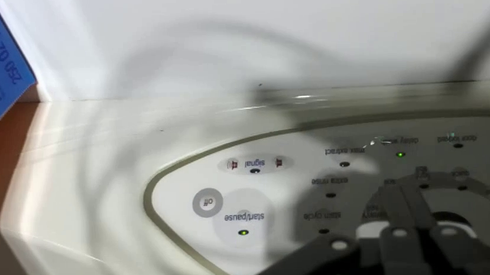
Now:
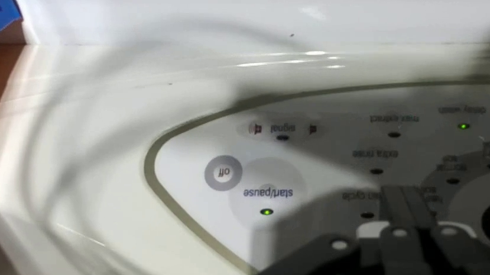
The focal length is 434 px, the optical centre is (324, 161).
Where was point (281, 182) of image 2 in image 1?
[254, 208]
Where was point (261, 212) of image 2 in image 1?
[239, 233]
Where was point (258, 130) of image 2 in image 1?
[234, 165]
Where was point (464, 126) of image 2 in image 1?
[401, 154]
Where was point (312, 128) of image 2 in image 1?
[278, 162]
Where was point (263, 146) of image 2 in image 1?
[239, 178]
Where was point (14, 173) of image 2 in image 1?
[38, 210]
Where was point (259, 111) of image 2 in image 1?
[235, 149]
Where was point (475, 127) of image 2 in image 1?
[410, 155]
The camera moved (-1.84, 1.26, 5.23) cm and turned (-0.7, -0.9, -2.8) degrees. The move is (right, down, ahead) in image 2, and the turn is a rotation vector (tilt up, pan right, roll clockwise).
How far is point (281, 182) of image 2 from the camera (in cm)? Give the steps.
Match in image 1: (254, 208)
Lens distortion: small
Corrected for the turn = (254, 208) rotated by (0.7, 0.9, 2.8) degrees = (259, 199)
Shift in x = 259 - 281 = -22 px
Pixels from centre = 259 - 324 = -65 px
Depth = (focal length * move right - pixels from centre * move ahead) / shift = (434 * (-1.84) - (-65) * 5.23) / (-22) = (-798.56 - (-339.95)) / (-22) = -458.61 / (-22) = 20.8 cm
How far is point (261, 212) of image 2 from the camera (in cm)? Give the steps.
Match in image 1: (239, 233)
Lens distortion: small
Corrected for the turn = (239, 233) rotated by (0.7, 0.9, 2.8) degrees = (243, 223)
Shift in x = 243 - 261 = -18 px
Pixels from centre = 243 - 324 = -81 px
Depth = (focal length * move right - pixels from centre * move ahead) / shift = (434 * (-1.84) - (-81) * 5.23) / (-18) = (-798.56 - (-423.63)) / (-18) = -374.93 / (-18) = 20.8 cm
